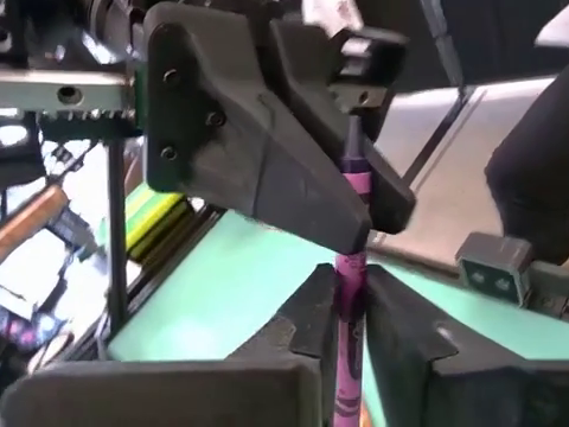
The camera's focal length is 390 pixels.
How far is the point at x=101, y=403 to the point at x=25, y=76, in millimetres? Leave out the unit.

105

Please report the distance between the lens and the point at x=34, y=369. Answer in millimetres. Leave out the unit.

511

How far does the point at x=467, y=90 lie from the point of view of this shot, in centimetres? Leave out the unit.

173.1

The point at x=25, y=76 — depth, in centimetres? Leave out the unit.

10.9

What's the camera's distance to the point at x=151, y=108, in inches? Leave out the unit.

4.6

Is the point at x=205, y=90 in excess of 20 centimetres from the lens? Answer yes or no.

No

